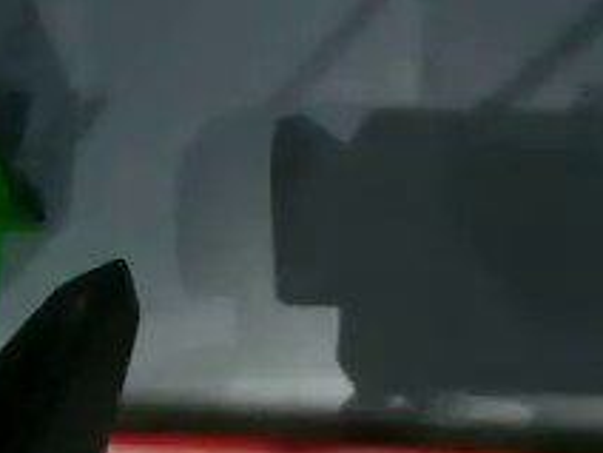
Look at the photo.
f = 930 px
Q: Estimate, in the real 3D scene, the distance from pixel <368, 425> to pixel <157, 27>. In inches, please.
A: 3.4in
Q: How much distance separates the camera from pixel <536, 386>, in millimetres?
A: 178mm
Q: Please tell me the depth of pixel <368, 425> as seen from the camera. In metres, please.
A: 0.187m
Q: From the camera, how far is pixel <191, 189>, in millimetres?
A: 190mm
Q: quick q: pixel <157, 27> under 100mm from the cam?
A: no
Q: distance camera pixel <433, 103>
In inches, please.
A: 7.1in
